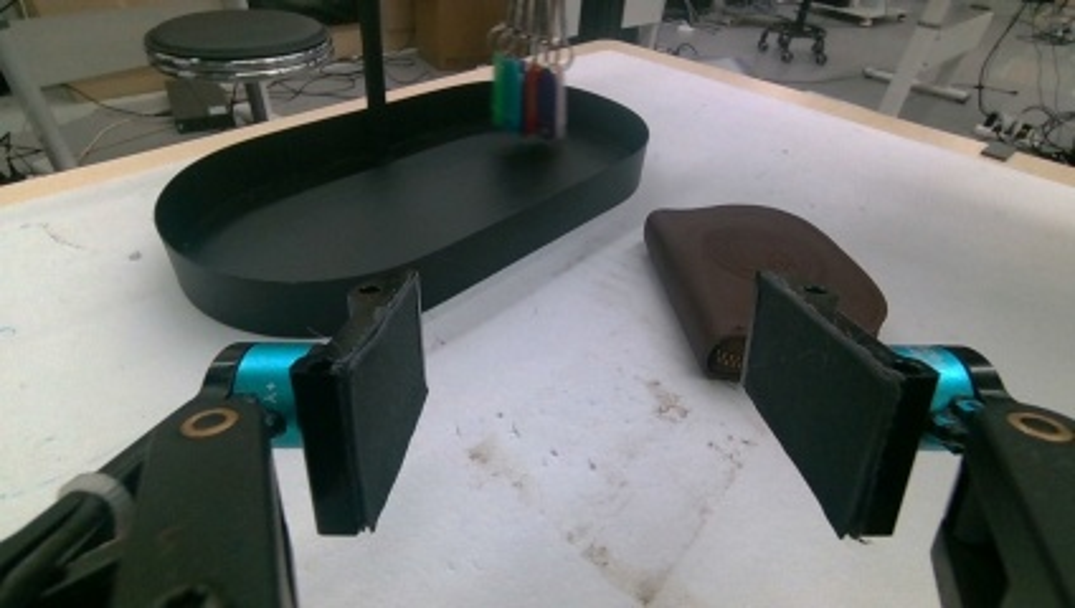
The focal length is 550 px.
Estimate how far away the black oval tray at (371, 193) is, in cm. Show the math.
True size ≈ 27.7 cm
Edge pixels: (173, 267), (646, 142)
Size in the image = sqrt((646 - 173)^2 + (267 - 142)^2) = 489 px
Depth = focal length * true size / size in the image = 550 * 27.7 / 489 = 31.2 cm
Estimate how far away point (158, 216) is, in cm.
24.0
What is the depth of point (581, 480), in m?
0.187
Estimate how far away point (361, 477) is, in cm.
7.8
